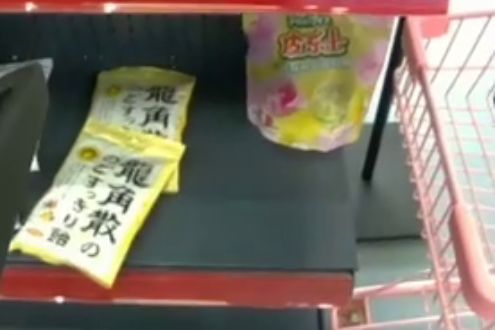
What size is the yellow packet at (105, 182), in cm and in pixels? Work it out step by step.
Real size ≈ 18.1 cm
Edges: (62, 262), (134, 131)
Size in pixels = √((134 − 62)² + (262 − 131)²) = 149 px
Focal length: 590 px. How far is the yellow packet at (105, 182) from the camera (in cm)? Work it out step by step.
Depth = focal length × real size / size in pixels = 590 × 18.1 / 149 = 71.7 cm
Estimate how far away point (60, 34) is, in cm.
79.2
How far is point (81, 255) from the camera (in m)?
0.625
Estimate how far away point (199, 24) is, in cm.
77.1
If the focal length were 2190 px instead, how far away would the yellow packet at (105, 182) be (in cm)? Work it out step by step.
Depth = focal length × real size / size in pixels = 2190 × 18.1 / 149 = 266.0 cm
